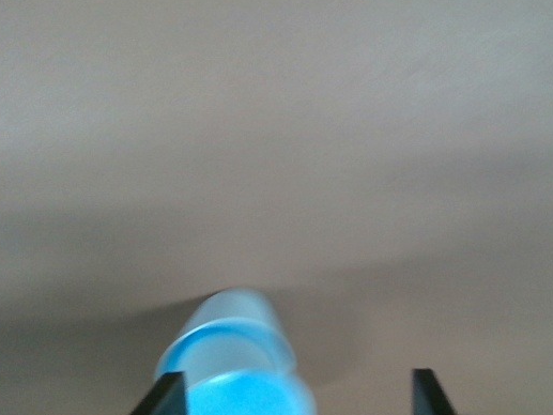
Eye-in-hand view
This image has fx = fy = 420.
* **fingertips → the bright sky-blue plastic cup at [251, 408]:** 56 mm.
